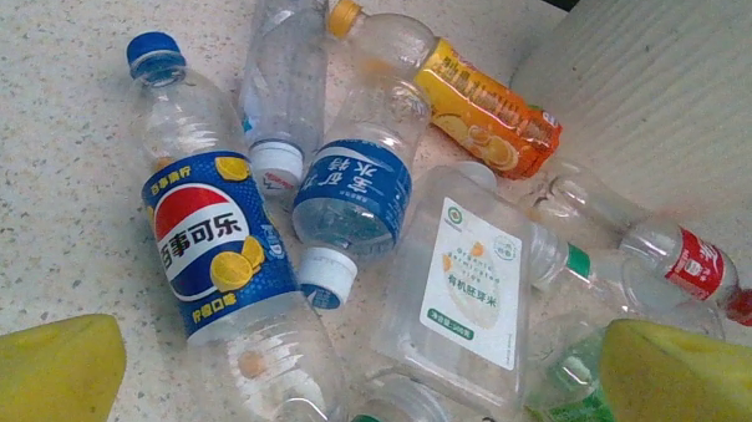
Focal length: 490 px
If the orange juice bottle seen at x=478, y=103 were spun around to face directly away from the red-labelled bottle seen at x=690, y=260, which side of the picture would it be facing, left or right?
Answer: left
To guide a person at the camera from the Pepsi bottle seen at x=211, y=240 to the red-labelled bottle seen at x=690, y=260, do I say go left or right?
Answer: right
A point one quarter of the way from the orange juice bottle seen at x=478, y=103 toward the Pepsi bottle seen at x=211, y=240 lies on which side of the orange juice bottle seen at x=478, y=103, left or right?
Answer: left
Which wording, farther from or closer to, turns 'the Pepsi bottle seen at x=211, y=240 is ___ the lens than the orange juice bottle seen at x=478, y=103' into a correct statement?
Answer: closer to
